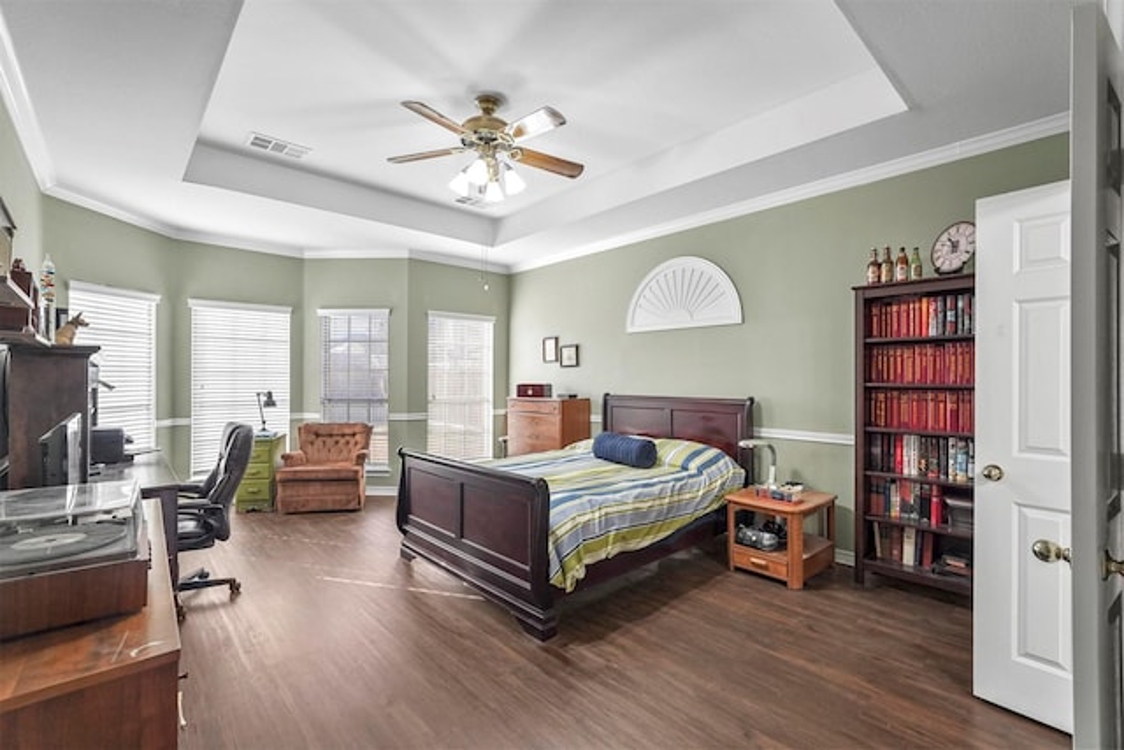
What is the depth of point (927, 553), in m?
3.275
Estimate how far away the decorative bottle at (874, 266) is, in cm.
345.9
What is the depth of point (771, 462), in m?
4.018
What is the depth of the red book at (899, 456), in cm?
337.7
